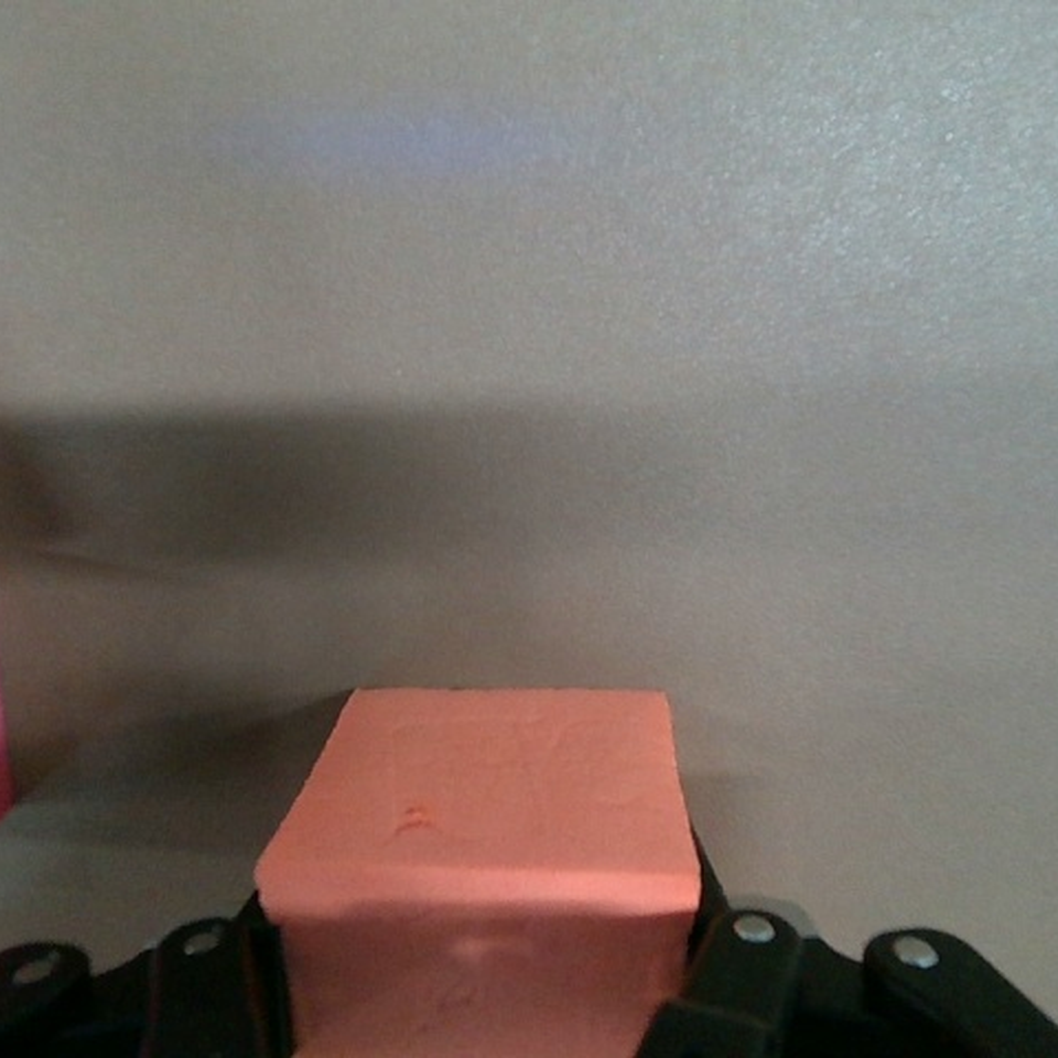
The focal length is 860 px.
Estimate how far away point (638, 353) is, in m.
0.15
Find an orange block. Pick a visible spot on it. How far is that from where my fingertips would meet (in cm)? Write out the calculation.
Where the fingertips would meet: pixel (499, 843), depth ≈ 16.4 cm
Orange block: pixel (479, 865), depth ≈ 11.6 cm
Ahead = object depth - fingertip depth = 11.6 - 16.4 = -4.8 cm
Right of the fingertips ≈ 0.0 cm
Down from the fingertips ≈ -1.5 cm
Total distance = sqrt(ahead^2 + right^2 + down^2) = sqrt((-4.8)^2 + 0.0^2 + (-1.5)^2) = 5.0 cm
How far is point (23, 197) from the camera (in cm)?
14.9
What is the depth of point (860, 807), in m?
0.17
